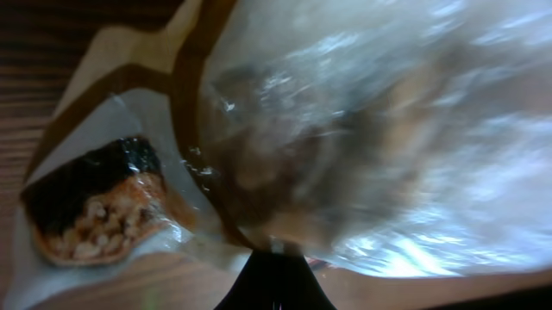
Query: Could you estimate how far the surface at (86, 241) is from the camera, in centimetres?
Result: roughly 9.5cm
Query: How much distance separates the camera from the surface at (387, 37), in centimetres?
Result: roughly 8.0cm
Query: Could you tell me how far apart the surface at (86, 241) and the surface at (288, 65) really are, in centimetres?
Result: roughly 9.0cm
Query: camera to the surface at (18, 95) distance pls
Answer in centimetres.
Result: roughly 6.8cm
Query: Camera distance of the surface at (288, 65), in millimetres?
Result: roughly 83mm
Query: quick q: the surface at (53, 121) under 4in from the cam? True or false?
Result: true
